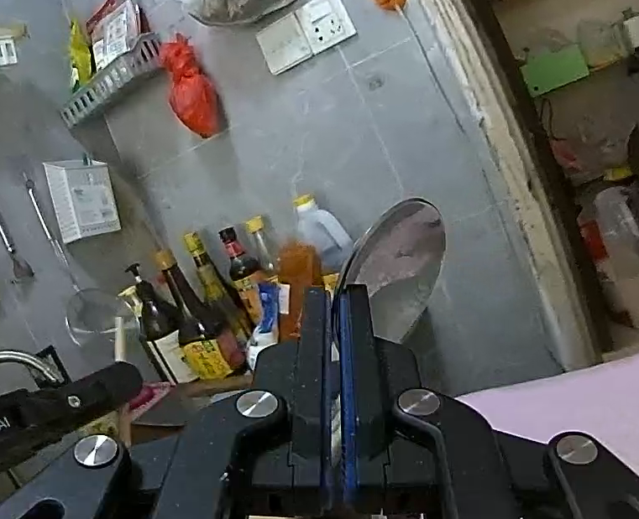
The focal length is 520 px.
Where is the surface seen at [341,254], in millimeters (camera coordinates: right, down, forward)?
(36, -8, 847)

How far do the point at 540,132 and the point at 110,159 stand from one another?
132.9 cm

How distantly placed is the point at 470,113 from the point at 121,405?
0.697 meters

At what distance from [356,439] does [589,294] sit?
1664 millimetres

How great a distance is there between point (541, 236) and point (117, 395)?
0.737 metres

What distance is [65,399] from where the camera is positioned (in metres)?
0.183

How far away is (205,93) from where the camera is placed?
0.874 m

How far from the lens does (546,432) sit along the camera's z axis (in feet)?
1.442

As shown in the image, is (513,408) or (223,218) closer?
(513,408)

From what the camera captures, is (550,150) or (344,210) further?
(550,150)

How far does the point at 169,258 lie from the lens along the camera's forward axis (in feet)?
2.910

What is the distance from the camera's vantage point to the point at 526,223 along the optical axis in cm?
79.2

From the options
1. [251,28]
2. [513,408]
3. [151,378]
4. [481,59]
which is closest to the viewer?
[513,408]

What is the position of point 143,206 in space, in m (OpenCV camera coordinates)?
(-0.387, -0.108, 1.087)

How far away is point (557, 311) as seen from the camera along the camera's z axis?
0.828 meters

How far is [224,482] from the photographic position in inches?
2.69

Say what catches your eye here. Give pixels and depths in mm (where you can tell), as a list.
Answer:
- red plastic bag (192, 94): 866 mm
- shiny metal spoon (399, 264)
- white double wall socket (308, 30): 795 mm

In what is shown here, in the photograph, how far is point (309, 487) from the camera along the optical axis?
2.96 inches
